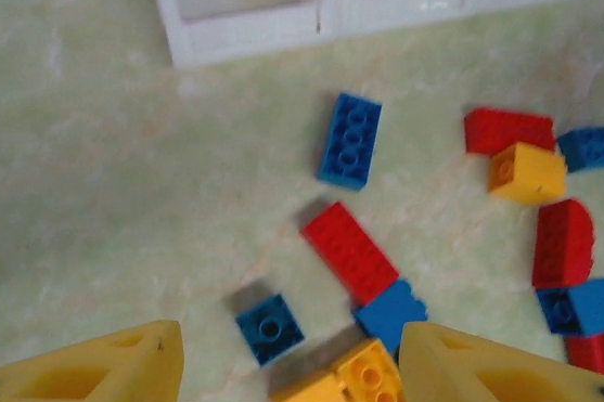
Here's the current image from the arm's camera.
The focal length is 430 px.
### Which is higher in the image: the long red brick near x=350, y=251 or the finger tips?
the long red brick near x=350, y=251

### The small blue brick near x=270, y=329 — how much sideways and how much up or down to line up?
left: 1.3 cm, then down: 13.3 cm

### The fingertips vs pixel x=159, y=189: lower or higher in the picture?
lower

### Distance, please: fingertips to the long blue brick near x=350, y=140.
approx. 22.2 cm

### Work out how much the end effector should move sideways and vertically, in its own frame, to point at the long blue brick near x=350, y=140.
right: 4.1 cm, then down: 5.0 cm

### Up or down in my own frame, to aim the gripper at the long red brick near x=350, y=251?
down

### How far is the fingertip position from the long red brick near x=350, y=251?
approx. 18.7 cm

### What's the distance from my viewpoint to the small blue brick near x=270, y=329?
approx. 26.0 cm

